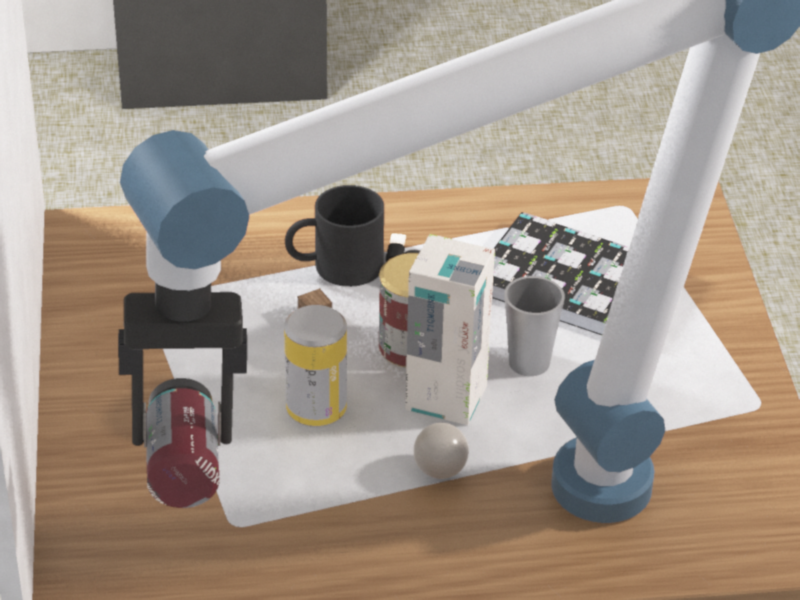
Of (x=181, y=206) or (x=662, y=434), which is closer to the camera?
(x=181, y=206)

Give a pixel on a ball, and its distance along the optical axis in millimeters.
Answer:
[441, 450], 2183 millimeters

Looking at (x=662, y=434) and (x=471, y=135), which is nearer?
(x=662, y=434)

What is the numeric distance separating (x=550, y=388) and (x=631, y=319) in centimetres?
30.2

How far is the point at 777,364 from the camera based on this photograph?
7.769 feet

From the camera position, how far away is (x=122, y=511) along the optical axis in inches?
85.74

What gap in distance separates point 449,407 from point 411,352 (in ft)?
0.258

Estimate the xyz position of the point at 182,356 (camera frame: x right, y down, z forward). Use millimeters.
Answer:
(-242, 63, 2361)

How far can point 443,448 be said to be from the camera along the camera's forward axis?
218.3cm

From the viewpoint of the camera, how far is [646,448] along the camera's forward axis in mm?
2134

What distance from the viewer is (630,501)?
2.159 meters

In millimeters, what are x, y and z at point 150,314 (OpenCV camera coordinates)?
(-210, 12, 1793)

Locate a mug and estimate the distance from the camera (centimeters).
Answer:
(344, 235), 241.0 centimeters

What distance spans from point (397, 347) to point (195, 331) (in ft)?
1.866

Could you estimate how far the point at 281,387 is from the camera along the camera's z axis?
2325mm

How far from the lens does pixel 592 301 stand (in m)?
2.414

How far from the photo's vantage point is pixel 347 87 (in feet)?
14.425

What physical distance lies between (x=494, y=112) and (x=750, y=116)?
8.661 feet
